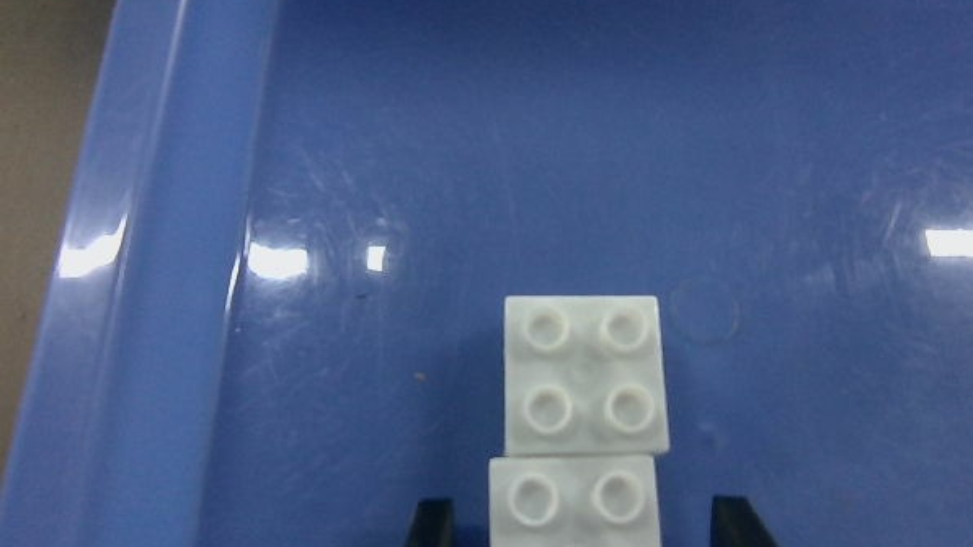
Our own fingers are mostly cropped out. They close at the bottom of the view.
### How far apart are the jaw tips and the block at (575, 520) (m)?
0.024

